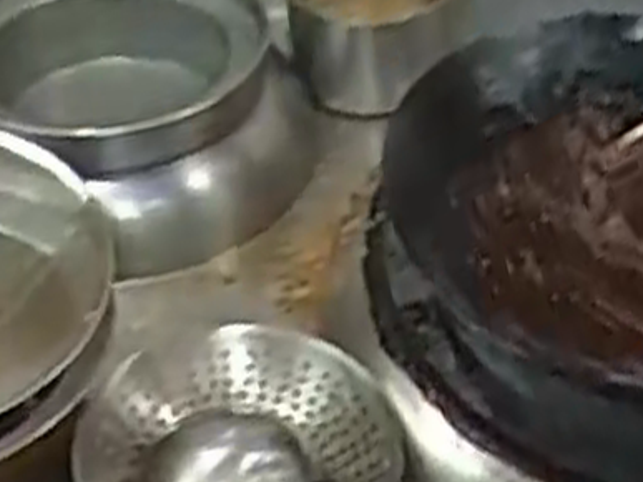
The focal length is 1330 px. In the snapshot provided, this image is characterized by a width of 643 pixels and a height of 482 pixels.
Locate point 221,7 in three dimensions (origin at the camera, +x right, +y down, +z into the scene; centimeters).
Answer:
(-9.3, -21.7, 123.5)

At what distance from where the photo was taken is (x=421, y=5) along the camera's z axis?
4.262ft

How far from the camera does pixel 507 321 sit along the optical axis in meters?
0.923

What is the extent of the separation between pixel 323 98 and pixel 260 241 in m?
0.184

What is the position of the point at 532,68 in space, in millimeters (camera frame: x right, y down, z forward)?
(169, -138, 1065)

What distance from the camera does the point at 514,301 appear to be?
936mm

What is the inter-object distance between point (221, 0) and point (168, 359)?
0.371 meters

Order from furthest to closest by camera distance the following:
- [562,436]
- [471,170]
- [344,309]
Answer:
[344,309], [471,170], [562,436]

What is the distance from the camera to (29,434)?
2.810 ft

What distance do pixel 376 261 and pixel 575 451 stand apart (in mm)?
224

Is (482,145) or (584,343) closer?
(584,343)

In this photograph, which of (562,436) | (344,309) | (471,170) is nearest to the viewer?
(562,436)

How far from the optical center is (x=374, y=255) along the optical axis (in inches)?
41.17

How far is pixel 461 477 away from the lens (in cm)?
102.5

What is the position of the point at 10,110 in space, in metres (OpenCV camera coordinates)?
(-0.289, -0.121, 1.234)

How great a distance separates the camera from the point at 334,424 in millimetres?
1007

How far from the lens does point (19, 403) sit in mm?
866

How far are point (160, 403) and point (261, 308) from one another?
174 millimetres

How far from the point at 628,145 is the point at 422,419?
27.7cm

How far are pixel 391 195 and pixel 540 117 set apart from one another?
0.521ft

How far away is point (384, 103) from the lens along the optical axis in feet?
4.317

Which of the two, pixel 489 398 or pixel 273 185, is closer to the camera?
pixel 489 398
